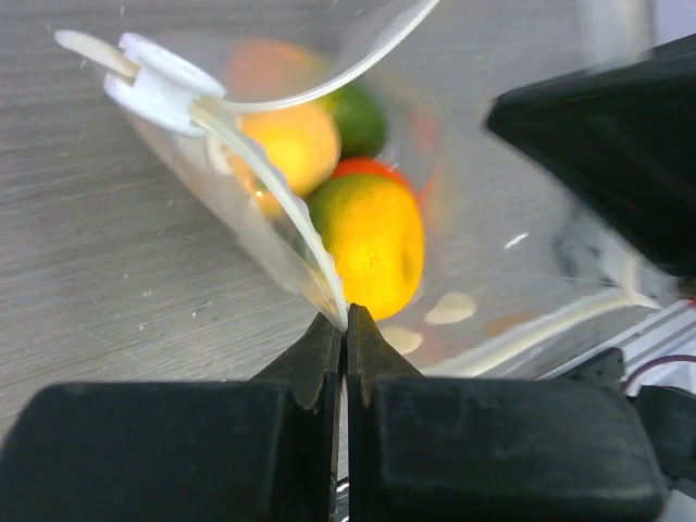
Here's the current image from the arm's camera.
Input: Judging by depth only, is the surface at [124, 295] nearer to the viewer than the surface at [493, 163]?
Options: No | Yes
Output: Yes
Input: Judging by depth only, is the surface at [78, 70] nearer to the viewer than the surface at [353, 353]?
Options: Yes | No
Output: No
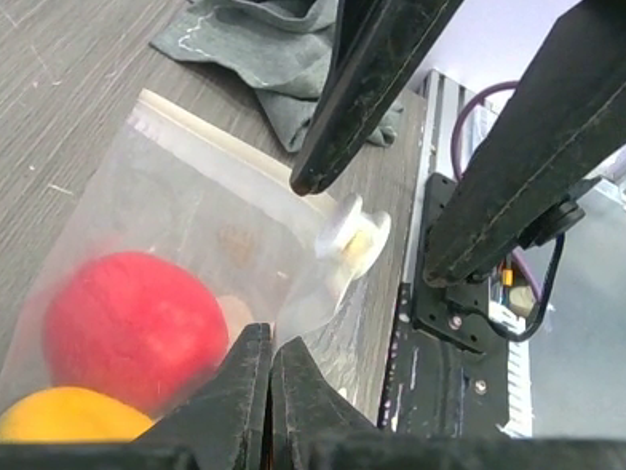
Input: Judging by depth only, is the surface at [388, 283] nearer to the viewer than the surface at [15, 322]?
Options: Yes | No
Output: No
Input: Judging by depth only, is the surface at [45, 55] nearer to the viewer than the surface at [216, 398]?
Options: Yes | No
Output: No
